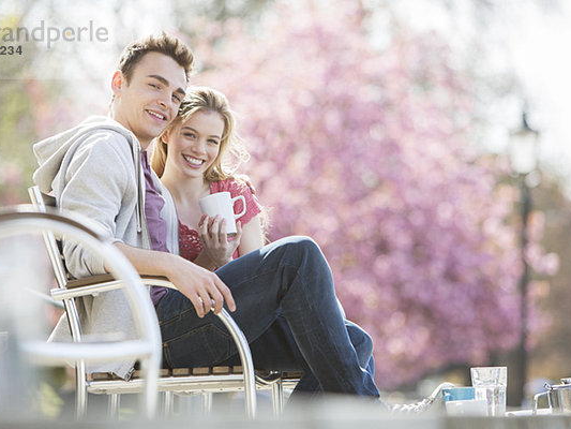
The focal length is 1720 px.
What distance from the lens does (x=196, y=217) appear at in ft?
18.4

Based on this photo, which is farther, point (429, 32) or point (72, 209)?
point (429, 32)

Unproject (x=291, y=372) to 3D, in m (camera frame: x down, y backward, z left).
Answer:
(0.44, -4.83, -0.02)

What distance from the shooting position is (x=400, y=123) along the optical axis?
21981 mm

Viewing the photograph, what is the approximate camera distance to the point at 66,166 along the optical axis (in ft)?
14.9

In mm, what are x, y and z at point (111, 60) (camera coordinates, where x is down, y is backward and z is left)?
(-1865, -20875, 2106)

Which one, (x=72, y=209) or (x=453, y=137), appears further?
(x=453, y=137)

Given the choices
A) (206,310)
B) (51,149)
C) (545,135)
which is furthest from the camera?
(545,135)

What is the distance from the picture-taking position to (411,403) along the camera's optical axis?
4991 millimetres

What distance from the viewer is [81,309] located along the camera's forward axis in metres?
4.57

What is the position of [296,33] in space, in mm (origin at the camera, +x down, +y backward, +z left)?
(-2339, -22314, -139)

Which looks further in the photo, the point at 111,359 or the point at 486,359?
the point at 486,359

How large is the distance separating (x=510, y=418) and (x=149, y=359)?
62 centimetres

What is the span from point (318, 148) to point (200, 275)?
17.0 metres

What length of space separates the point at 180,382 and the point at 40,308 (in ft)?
5.64

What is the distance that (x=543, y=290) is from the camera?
27.2 m

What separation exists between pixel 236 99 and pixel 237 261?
1751cm

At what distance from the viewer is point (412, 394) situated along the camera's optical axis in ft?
108

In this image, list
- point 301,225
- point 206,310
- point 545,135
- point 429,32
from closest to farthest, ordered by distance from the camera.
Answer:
1. point 206,310
2. point 301,225
3. point 429,32
4. point 545,135

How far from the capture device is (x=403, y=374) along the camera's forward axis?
949 inches

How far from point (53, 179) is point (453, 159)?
17.9 meters

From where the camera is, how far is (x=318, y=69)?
850 inches

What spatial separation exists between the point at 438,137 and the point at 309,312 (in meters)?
18.2
